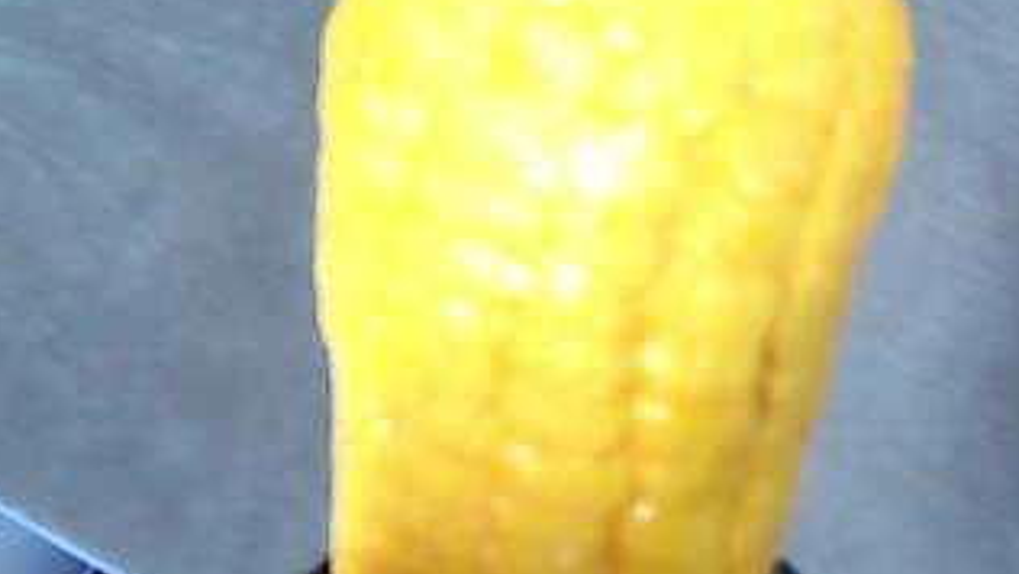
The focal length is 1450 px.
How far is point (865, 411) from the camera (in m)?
0.336
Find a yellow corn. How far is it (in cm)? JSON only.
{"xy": [617, 75], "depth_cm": 9.0}
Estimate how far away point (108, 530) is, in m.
0.353
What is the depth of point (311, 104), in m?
0.363
